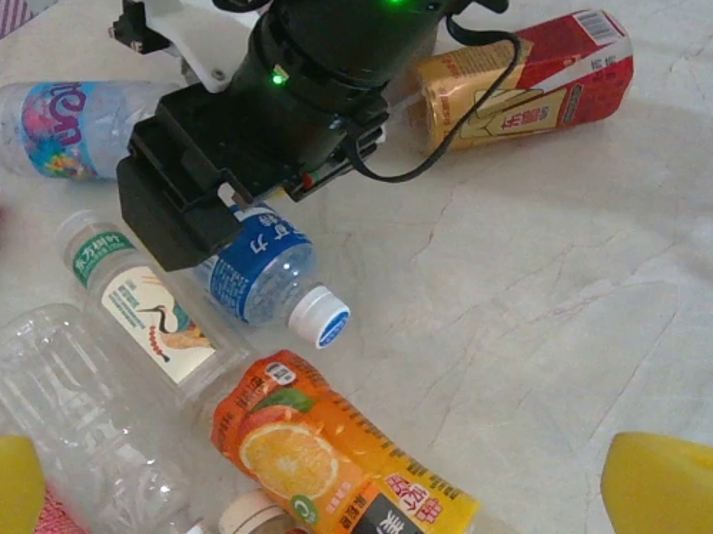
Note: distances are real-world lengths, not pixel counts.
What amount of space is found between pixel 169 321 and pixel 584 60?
0.30m

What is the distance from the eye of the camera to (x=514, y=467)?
303 millimetres

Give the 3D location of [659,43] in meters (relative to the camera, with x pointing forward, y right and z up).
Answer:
(0.456, 0.240, 0.178)

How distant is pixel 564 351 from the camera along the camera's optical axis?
33.3 cm

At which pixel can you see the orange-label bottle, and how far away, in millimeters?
(352, 467), 252 millimeters

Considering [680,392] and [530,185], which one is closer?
[680,392]

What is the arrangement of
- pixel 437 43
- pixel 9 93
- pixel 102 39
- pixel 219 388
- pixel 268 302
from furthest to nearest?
1. pixel 102 39
2. pixel 437 43
3. pixel 9 93
4. pixel 268 302
5. pixel 219 388

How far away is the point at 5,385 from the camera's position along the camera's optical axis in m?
0.28

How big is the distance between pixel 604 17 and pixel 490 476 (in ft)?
0.99

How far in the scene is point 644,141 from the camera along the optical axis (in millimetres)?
407

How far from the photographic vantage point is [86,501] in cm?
26.4

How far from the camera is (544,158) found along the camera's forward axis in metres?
0.41

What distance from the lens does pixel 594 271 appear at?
35.8cm

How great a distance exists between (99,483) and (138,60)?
0.37m

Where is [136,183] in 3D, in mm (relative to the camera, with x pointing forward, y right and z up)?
(247, -99, 38)

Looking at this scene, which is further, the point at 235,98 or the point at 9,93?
the point at 9,93

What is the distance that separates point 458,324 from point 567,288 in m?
0.07

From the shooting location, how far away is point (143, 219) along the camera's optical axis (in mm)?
259
